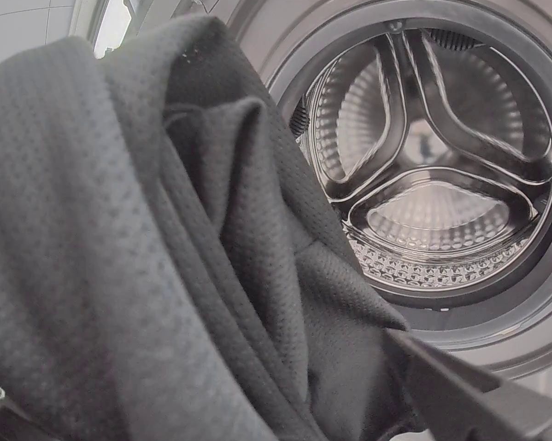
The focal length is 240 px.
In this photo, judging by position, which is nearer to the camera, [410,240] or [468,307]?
[468,307]

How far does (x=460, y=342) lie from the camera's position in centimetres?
19.0

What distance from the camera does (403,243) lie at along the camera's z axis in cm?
47.4

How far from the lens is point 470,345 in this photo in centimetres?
18.4

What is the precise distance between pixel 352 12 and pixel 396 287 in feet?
1.025

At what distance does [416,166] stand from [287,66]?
1.111 ft

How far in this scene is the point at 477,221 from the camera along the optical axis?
0.375 meters

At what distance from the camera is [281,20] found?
0.169 meters

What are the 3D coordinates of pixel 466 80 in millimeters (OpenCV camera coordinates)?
(322, -230, 296)

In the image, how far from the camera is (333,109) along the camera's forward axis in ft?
1.584

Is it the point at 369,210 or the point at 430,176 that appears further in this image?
the point at 369,210

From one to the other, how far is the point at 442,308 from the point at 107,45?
285.8 cm

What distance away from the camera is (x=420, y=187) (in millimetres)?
421

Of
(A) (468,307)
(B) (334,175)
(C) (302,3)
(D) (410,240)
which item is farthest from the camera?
(B) (334,175)

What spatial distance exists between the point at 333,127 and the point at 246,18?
13.98 inches

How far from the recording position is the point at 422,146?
0.379 metres

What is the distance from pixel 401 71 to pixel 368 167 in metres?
0.198

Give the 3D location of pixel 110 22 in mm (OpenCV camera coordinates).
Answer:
(-1487, -1767, 1448)

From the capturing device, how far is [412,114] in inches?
14.30

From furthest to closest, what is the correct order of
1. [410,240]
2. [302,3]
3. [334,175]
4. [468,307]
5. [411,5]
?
[334,175], [410,240], [468,307], [302,3], [411,5]

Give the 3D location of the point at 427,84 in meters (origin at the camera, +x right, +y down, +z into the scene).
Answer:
(0.260, -0.229, 0.330)

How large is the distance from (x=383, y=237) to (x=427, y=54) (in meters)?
0.379

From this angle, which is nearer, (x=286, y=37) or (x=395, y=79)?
(x=286, y=37)
